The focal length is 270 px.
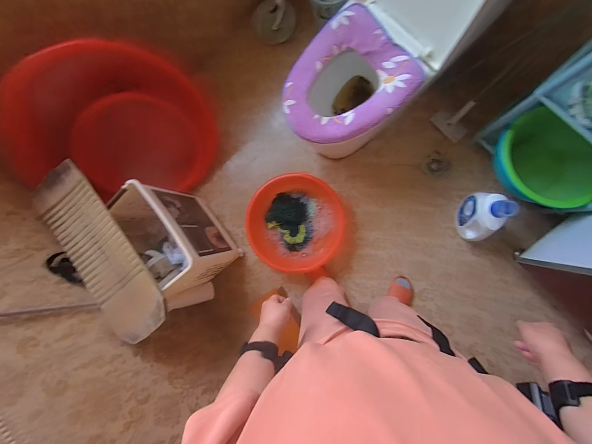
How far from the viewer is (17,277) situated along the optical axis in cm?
77.9

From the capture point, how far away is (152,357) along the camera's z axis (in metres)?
0.926

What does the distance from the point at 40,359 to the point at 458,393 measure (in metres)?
0.923

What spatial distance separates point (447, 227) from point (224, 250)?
99.1cm

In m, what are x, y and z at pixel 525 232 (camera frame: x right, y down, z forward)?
(0.991, 0.045, 1.164)

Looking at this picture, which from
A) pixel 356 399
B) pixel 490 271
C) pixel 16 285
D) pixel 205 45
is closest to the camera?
pixel 356 399

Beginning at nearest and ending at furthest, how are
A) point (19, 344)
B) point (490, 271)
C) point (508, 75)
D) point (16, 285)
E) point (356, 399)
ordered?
1. point (356, 399)
2. point (19, 344)
3. point (16, 285)
4. point (508, 75)
5. point (490, 271)

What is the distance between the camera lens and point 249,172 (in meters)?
1.408

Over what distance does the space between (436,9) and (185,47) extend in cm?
106.1

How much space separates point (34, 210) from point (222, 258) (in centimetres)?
68.6

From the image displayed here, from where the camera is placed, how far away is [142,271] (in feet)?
2.838

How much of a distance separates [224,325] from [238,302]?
0.119m

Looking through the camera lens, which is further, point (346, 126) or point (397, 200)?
point (397, 200)

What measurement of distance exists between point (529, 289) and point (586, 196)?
1.386 ft

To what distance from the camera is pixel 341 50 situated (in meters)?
0.910

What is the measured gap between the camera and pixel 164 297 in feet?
2.789

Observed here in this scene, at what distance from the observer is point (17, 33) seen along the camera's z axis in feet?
2.902

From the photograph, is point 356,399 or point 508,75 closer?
point 356,399

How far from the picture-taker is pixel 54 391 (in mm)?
663

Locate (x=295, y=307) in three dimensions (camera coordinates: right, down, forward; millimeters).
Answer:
(-2, 399, 1261)

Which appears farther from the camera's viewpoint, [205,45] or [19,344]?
[205,45]

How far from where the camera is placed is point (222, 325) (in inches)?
50.58

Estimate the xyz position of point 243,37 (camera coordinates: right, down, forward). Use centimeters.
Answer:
(-26.2, -91.6, 133.2)
